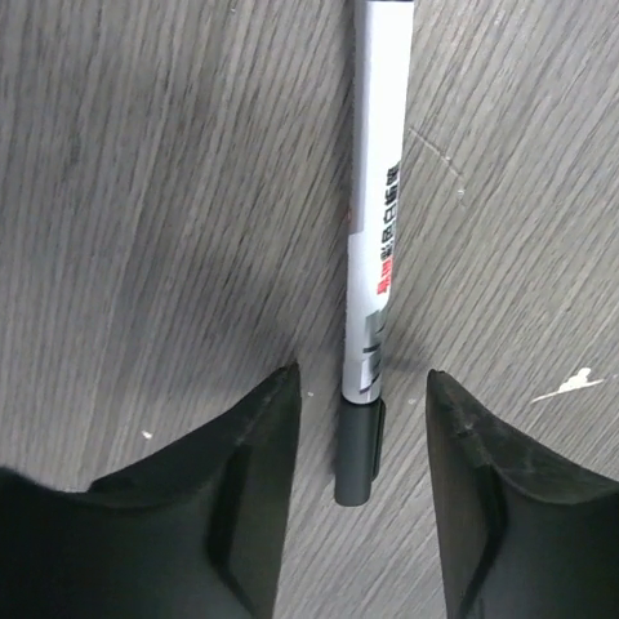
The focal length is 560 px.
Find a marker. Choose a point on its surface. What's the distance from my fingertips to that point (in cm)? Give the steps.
Where the fingertips would meet: pixel (360, 379), depth ≈ 14.9 cm
Marker: pixel (387, 26), depth ≈ 10.1 cm
Forward = object depth − fingertip depth = 10.1 − 14.9 = -4.8 cm
Right of the fingertips ≈ 0.6 cm
Down from the fingertips ≈ -7.0 cm
Straight-line distance = √(forward² + right² + down²) = √((-4.8)² + 0.6² + (-7.0)²) = 8.5 cm
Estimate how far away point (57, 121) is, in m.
0.105
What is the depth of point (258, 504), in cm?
9.1
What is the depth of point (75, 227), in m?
0.116
